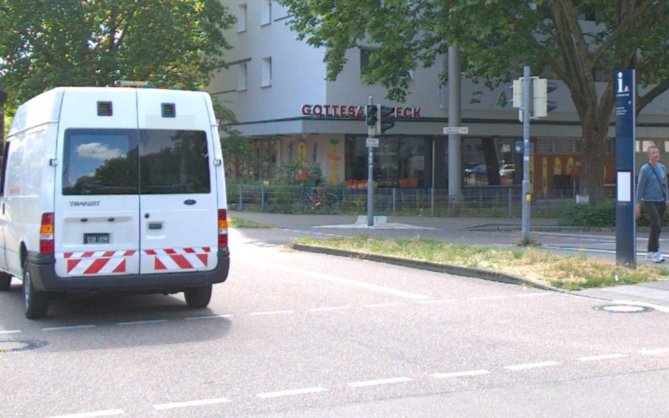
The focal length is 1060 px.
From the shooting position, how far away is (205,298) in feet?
38.4

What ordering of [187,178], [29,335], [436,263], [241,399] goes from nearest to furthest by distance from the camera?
[241,399], [29,335], [187,178], [436,263]

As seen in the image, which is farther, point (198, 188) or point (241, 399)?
point (198, 188)

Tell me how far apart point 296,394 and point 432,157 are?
127 ft

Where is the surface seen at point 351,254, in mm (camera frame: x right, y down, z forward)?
(306, 769, 19106)

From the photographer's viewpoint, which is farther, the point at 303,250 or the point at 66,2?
the point at 66,2

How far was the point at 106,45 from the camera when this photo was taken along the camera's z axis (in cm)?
4784

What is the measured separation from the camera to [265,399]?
7.66 metres

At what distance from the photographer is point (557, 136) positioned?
161 ft

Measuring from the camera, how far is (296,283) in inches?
593

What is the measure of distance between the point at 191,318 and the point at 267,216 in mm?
21721

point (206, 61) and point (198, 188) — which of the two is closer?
point (198, 188)

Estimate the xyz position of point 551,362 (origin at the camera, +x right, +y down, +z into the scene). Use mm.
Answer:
(1795, 1221, 8740)

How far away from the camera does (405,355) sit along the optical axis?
9.25 m

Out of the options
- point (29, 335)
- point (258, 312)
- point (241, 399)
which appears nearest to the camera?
point (241, 399)

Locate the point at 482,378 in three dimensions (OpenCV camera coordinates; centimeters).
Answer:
(113, 124, 809)

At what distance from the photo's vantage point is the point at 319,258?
1918 cm

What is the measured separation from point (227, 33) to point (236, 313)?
4456cm

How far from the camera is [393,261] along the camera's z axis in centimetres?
1769

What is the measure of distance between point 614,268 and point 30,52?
118 ft

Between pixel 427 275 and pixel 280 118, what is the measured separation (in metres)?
33.2

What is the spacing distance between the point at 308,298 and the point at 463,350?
13.6 ft

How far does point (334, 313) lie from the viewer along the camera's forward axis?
1191 centimetres
